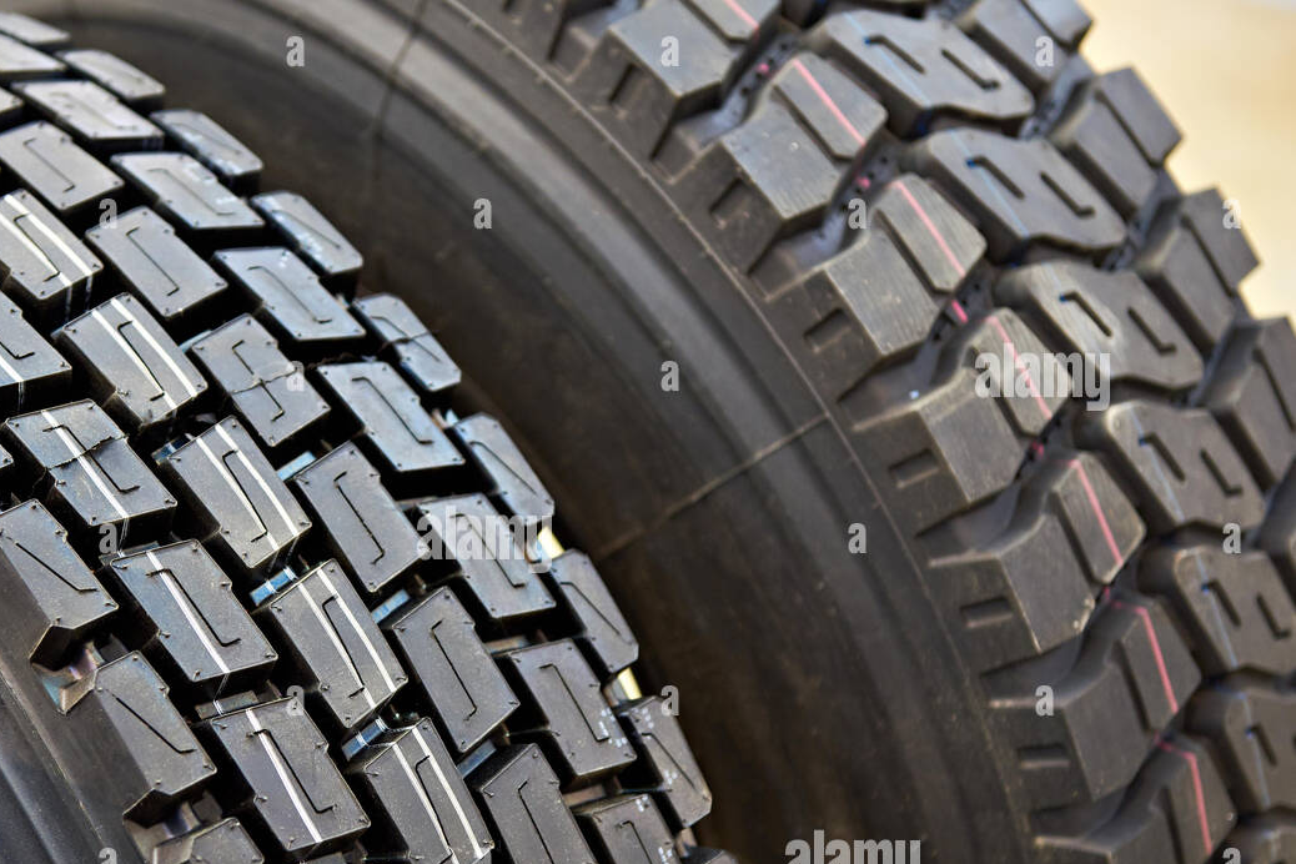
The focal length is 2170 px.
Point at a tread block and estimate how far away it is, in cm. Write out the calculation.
Location: (923, 70)
Edges: (815, 28), (1030, 112)
Span in pixels = √((1030 − 815)² + (112 − 28)²) = 231 px
Physical span ≈ 7.5 cm
Distance = focal length × physical span ÷ span in pixels = 2170 × 7.5 ÷ 231 = 70.5 cm
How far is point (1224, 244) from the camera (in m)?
0.741
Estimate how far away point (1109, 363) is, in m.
0.692
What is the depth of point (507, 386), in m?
0.734
